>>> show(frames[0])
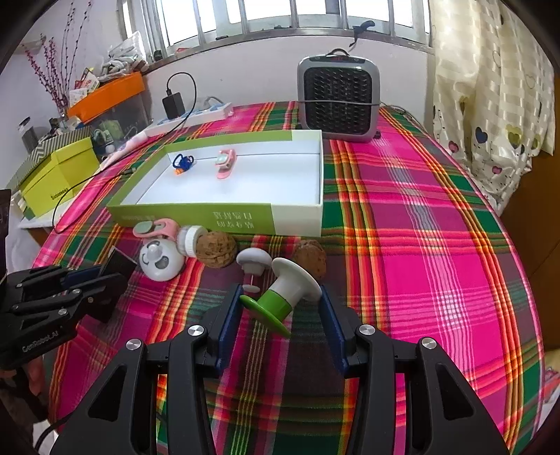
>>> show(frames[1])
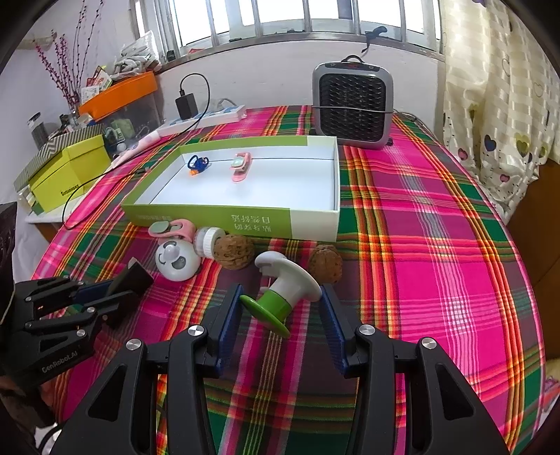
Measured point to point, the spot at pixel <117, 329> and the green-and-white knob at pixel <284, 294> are 159 millimetres apart.
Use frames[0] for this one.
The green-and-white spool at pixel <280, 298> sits 104 millimetres from the camera.
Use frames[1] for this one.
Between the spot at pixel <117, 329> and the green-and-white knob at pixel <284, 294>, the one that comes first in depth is the green-and-white knob at pixel <284, 294>.
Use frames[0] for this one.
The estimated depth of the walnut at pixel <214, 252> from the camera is 150 millimetres.
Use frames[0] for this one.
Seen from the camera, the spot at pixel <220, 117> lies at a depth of 429 millimetres.
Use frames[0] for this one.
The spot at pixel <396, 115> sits 395 millimetres from the camera.
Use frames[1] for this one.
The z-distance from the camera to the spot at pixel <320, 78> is 233 millimetres.
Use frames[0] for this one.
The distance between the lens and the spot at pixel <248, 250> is 148 millimetres.
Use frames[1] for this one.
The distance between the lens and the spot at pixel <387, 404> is 40 millimetres.
